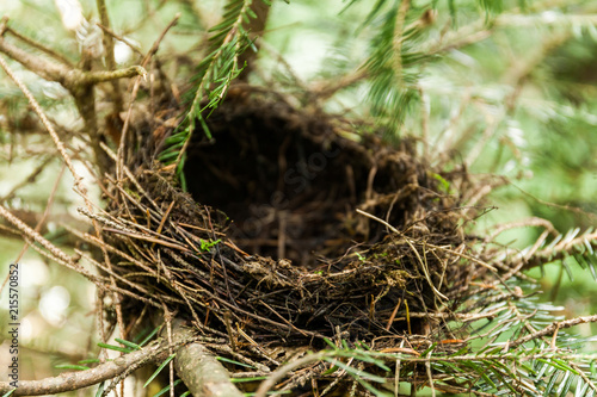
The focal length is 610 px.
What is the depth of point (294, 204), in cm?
30.8
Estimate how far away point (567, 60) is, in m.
0.32
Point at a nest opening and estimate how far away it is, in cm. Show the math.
Position in the image: (294, 184)
Endpoints: (189, 153), (406, 217)
Size in pixels = sqrt((406 - 189)^2 + (217 - 153)^2) = 226 px
Actual size ≈ 10.9 cm
Depth = focal length * actual size / size in pixels = 610 * 10.9 / 226 = 29.4 cm
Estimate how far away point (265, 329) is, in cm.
18.8
